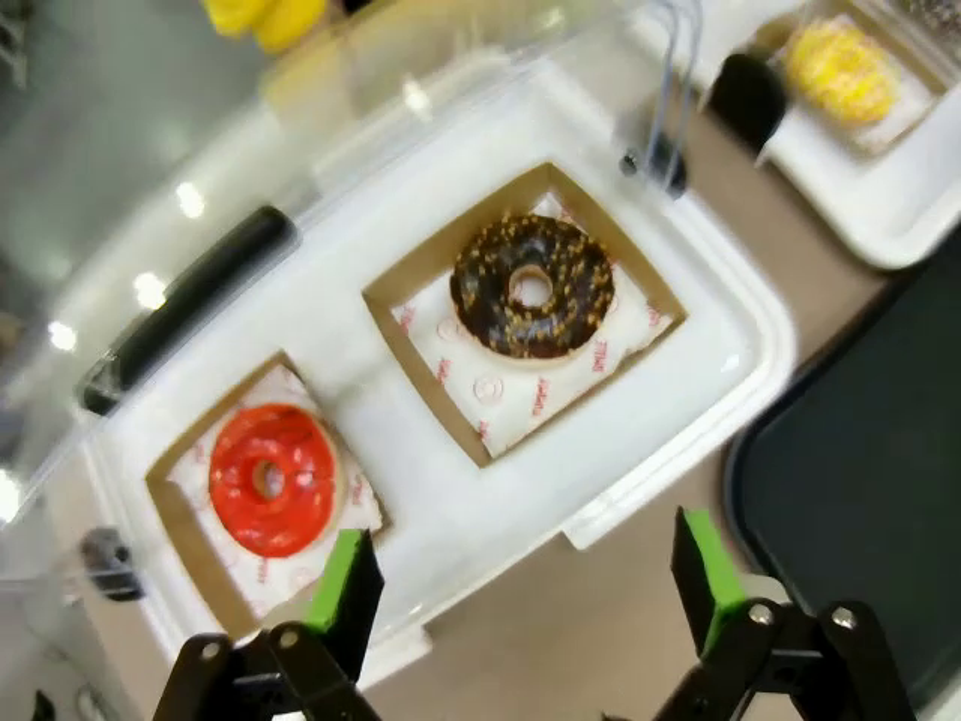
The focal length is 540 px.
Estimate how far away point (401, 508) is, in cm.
32.0
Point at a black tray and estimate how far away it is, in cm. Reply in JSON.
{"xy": [843, 481], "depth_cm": 28.1}
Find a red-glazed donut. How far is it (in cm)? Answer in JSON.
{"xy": [275, 469], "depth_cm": 31.0}
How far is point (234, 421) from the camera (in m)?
0.31
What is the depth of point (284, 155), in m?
0.15
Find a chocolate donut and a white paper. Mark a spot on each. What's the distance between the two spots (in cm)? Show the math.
Chocolate donut: at (521, 247), depth ≈ 30.2 cm
White paper: at (268, 582), depth ≈ 32.2 cm
Gap in the image plane ≈ 26.6 cm
Depth gap = 32.2 − 30.2 = 2.0 cm
Distance = √(gap in the image plane² + depth gap²) = √(26.6² + 2.0²) = 26.7 cm
